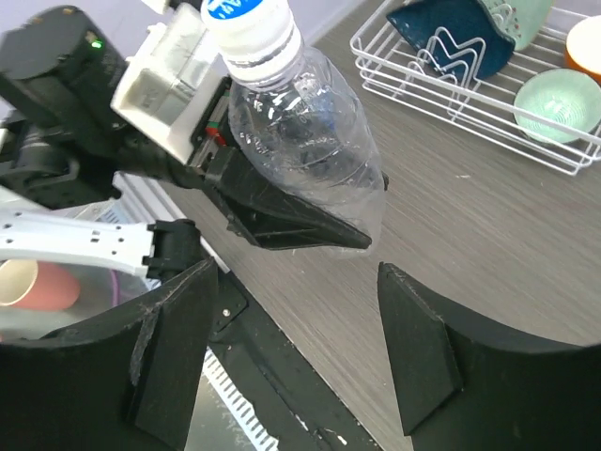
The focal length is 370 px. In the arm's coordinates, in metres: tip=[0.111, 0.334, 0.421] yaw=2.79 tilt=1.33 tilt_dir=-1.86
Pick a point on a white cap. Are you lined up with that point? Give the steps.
White cap: pixel (255, 32)
Spot straight below the gripper: (368, 362)
Error right in the picture ≈ 0.001 m
Error up in the picture ≈ 0.063 m
Picture right, in the arm's axes = (cos(yaw), sin(yaw)) = (cos(2.79), sin(2.79)) = (-0.939, 0.344)
Picture up, in the arm's axes = (-sin(yaw), cos(yaw)) = (-0.344, -0.939)
Move = error right × picture right + error up × picture up = 0.001 × (-0.939, 0.344) + 0.063 × (-0.344, -0.939) = (-0.023, -0.059) m
Goal = tip + move = (0.111, 0.334) + (-0.023, -0.059) = (0.088, 0.275) m
Length of the move = √((-0.023)² + (-0.059)²) = 0.063 m
Lined up (within 0.02 m)? 0.063 ≥ 0.02, so no
